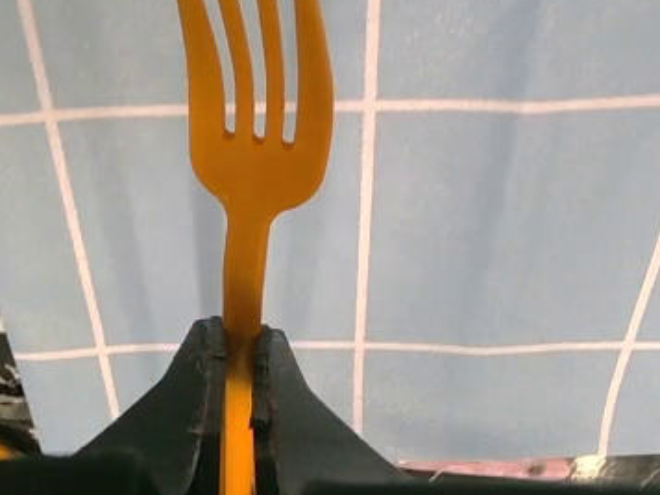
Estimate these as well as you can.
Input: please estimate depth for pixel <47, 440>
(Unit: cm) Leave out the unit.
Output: 24.5
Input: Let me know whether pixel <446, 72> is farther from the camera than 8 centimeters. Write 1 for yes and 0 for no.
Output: 1
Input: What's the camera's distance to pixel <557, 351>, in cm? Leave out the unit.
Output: 23.4
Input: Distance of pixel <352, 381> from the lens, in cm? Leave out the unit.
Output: 23.9
